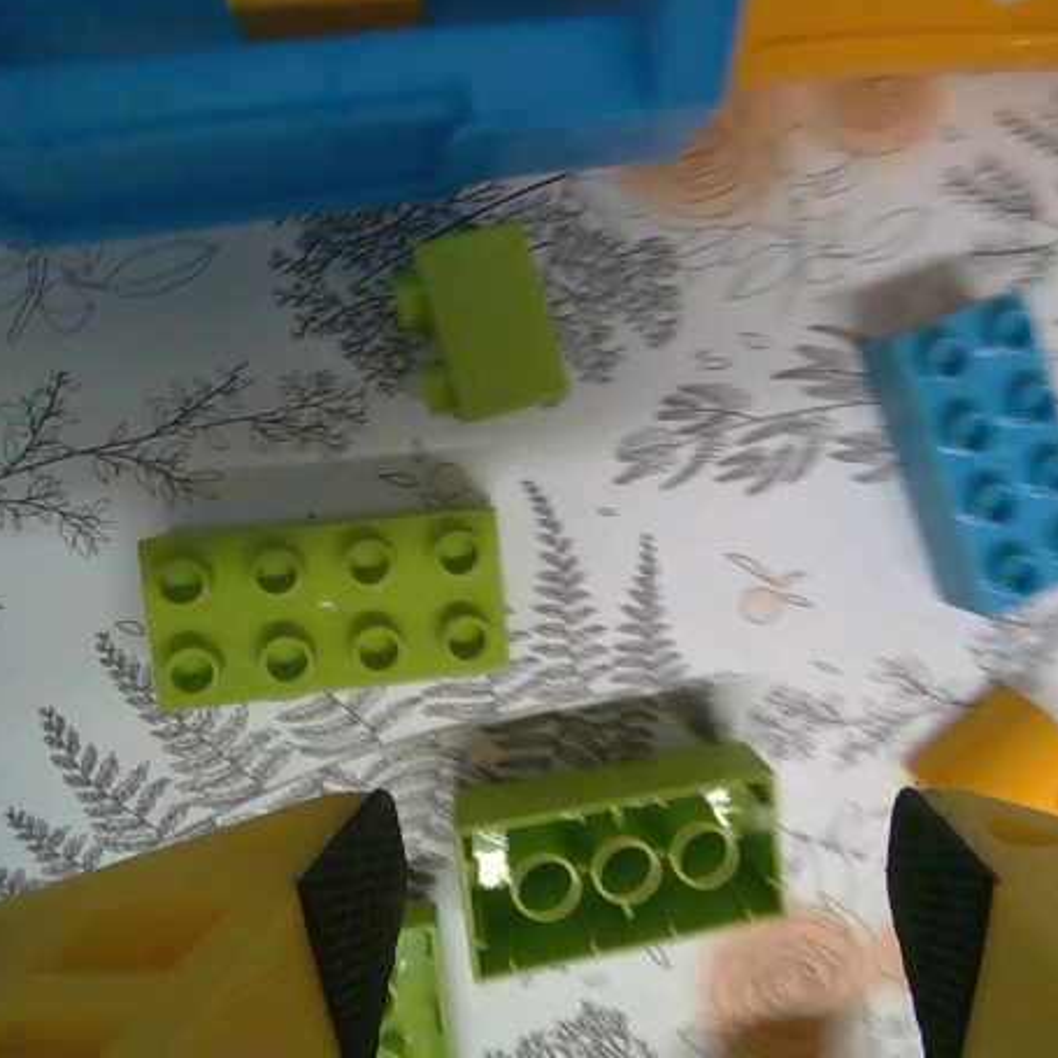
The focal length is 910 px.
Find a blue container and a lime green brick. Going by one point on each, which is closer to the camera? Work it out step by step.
Blue container: at (75, 91), depth ≈ 11.9 cm
Lime green brick: at (473, 289), depth ≈ 15.4 cm
Comparison: 11.9 < 15.4
Closer to the camera: blue container
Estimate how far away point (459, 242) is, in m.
0.154
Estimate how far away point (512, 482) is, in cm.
18.9
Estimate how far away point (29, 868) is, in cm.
17.7
